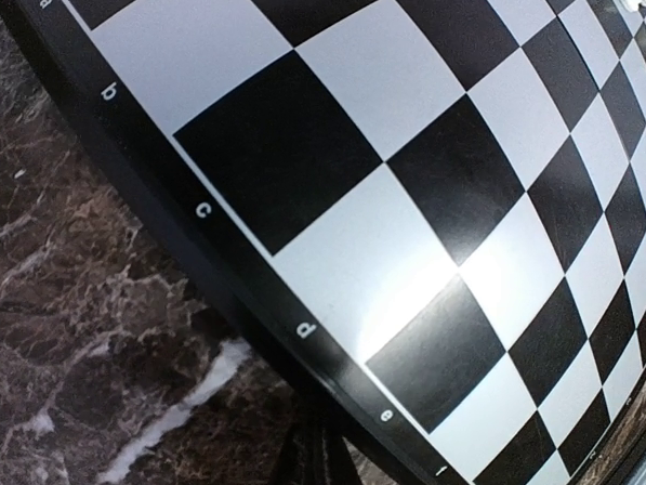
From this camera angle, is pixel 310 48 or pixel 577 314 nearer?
pixel 310 48

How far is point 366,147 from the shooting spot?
0.077 metres

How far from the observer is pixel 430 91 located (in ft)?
0.262

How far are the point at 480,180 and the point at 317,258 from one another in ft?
0.147

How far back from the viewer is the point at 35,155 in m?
0.071

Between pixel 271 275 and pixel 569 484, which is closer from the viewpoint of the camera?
pixel 271 275

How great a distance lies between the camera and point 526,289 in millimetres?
91

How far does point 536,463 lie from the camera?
102 mm

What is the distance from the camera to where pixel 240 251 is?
72 mm

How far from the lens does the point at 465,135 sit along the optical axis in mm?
83

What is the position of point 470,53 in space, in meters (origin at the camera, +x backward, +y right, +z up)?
(-0.082, 0.038, 0.048)

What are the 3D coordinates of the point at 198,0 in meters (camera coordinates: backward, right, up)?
(-0.065, -0.026, 0.052)

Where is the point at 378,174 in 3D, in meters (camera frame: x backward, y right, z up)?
(-0.078, 0.012, 0.014)

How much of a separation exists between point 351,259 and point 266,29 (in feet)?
0.172

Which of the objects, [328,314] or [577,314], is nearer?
[328,314]

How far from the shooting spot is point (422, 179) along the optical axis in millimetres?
81

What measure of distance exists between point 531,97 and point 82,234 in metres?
0.124

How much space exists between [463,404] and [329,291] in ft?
0.168

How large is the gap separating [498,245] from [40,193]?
0.115 metres

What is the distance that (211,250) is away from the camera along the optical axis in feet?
0.231

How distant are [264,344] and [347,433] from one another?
32mm
